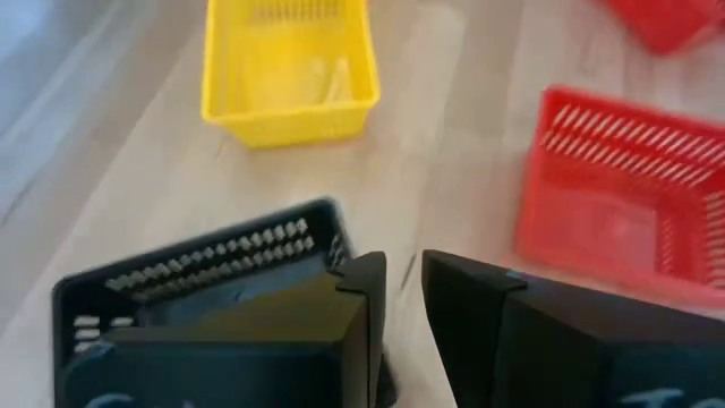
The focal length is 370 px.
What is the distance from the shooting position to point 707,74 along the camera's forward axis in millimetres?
320

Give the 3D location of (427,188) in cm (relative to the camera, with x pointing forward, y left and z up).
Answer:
(27.1, -4.6, 1.4)

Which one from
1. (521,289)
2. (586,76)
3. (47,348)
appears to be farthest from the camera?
(586,76)

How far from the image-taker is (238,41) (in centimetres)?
29.4

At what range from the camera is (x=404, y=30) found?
325mm

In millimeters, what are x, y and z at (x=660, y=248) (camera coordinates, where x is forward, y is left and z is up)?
(261, -212, -29)

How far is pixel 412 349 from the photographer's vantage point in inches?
9.01

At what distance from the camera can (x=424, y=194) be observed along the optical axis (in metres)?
0.269

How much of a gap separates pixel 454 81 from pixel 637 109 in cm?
13.1

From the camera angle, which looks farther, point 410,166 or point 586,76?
point 586,76

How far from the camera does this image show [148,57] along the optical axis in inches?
11.98

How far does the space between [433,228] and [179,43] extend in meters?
0.263

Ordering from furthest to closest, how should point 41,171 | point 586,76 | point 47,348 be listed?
1. point 586,76
2. point 41,171
3. point 47,348

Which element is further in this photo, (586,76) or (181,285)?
(586,76)

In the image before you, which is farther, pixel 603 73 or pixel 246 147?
pixel 603 73

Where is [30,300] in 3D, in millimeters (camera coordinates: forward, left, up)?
(227, 210, -58)

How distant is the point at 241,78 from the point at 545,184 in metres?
0.249

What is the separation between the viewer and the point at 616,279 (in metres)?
0.233

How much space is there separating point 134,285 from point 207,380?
8.33 inches

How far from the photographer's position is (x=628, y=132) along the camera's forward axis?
0.254 meters

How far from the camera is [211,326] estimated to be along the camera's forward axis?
43 millimetres

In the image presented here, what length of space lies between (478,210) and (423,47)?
155mm

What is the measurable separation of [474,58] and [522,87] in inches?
1.92
